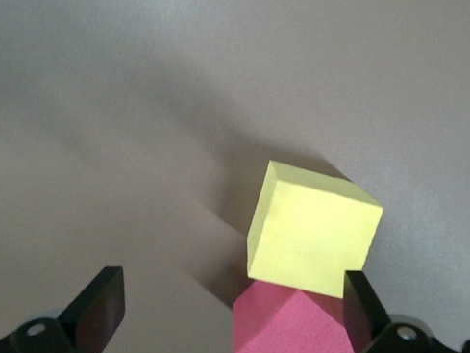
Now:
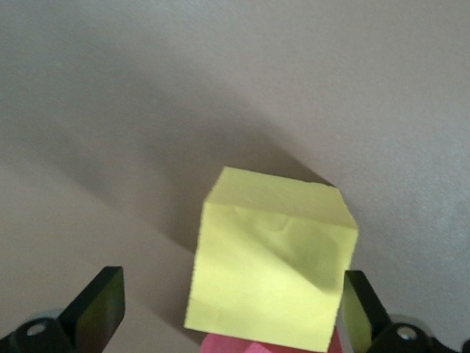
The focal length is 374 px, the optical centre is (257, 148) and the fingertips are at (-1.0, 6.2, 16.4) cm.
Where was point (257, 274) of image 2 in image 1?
[306, 238]
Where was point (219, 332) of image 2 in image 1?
[273, 280]
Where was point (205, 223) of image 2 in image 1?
[274, 194]
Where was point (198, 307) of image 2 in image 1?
[260, 261]
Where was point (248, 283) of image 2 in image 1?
[299, 244]
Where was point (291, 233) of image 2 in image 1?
[335, 207]
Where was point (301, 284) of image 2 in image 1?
[338, 246]
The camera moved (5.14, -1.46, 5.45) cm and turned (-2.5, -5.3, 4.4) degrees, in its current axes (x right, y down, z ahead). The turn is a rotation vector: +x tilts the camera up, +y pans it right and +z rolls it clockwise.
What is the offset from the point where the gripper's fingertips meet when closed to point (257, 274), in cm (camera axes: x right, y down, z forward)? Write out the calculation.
Match in image 1: (306, 238)
Lens distortion: small
Corrected for the turn = (306, 238) rotated by (2.5, 5.3, -4.4) degrees = (347, 217)
Disparity in x = 347 - 257 = 90 px
Pixels from centre = 347 - 257 = 90 px
Depth = (focal length * move right - pixels from centre * move ahead) / disparity = (374 * 5.14 - 90 * 5.45) / 90 = (1922.36 - 490.5) / 90 = 1431.86 / 90 = 15.9 cm
Right of the camera = (x - centre x) * depth / focal length = (257 - 257) * 15.9 / 374 = 0.0 cm
Down from the camera = (y - centre y) * depth / focal length = (274 - 148) * 15.9 / 374 = 5.4 cm
Offset = (right, down, depth) - fingertips = (0.0, 5.4, 15.9) - (-1.0, 6.2, 16.4) = (1.0, -0.8, -0.5) cm
Between the fingers? yes
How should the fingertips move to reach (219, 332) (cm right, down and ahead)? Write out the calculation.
Match in image 1: (273, 280)
Lens distortion: small
Corrected for the turn = (273, 280) rotated by (2.5, 5.3, -4.4) degrees = (317, 260)
Disparity in x = 317 - 219 = 98 px
Pixels from centre = 317 - 257 = 60 px
Depth = (focal length * move right - pixels from centre * move ahead) / disparity = (374 * 5.14 - 60 * 5.45) / 98 = (1922.36 - 327) / 98 = 1595.36 / 98 = 16.3 cm
Right of the camera = (x - centre x) * depth / focal length = (219 - 257) * 16.3 / 374 = -1.7 cm
Down from the camera = (y - centre y) * depth / focal length = (332 - 148) * 16.3 / 374 = 8.0 cm
Offset = (right, down, depth) - fingertips = (-1.7, 8.0, 16.3) - (-1.0, 6.2, 16.4) = (-0.7, 1.8, -0.1) cm
Between the fingers? maybe
